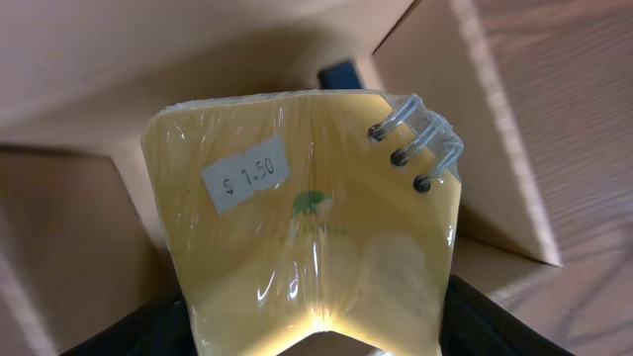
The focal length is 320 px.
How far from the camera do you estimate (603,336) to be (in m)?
0.26

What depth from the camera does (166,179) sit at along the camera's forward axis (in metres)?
0.08

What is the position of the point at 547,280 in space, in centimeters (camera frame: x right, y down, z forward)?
(17.8, 8.0, 24.9)

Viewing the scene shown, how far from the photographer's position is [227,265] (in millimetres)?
82

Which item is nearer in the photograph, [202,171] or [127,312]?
[202,171]

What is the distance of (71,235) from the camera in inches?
5.66

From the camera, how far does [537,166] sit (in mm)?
243

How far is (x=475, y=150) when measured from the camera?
0.494 feet

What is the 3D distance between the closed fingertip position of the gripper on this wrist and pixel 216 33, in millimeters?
92

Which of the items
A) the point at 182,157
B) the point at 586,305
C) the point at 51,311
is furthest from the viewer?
the point at 586,305

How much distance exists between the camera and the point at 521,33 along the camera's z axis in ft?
0.78

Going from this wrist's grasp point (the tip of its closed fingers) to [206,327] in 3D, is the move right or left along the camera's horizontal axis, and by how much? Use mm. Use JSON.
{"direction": "left", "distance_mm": 29}

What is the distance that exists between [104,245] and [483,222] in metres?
0.20

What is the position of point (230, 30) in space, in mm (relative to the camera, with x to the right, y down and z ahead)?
(-31, -52, 111)

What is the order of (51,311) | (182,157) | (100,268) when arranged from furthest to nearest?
(100,268) > (51,311) > (182,157)

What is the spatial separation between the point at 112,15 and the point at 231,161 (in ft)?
0.24

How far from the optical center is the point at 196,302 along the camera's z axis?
83mm

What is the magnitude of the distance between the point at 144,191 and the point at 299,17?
145mm

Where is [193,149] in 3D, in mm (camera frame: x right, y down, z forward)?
(-31, -7, 79)

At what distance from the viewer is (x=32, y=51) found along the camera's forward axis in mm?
101

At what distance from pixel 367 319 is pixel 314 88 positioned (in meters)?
0.16

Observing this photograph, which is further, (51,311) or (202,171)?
(51,311)

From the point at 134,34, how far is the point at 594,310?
14.00 inches

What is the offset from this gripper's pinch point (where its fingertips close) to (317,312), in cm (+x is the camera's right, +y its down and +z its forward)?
(0.1, 0.3, -0.7)

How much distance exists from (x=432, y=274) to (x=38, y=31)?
0.463ft

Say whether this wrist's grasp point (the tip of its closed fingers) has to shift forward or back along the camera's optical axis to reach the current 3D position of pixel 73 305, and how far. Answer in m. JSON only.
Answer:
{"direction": "forward", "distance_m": 0.034}

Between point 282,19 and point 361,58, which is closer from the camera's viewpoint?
point 282,19
